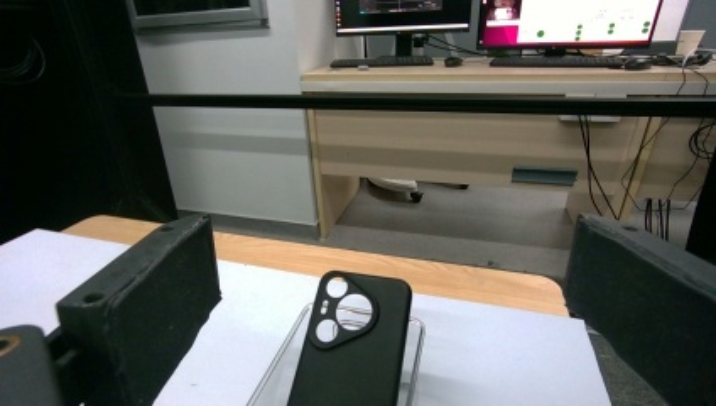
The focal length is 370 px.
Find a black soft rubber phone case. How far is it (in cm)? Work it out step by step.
Location: (348, 371)
Edge pixels: (306, 337), (402, 350)
Span in pixels = √((402 - 306)² + (350 - 337)²) = 97 px
Physical span ≈ 7.3 cm
Distance = focal length · physical span / span in pixels = 370 · 7.3 / 97 = 27.8 cm
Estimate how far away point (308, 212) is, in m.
1.706
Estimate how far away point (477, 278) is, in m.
0.477
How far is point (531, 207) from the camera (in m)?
1.958
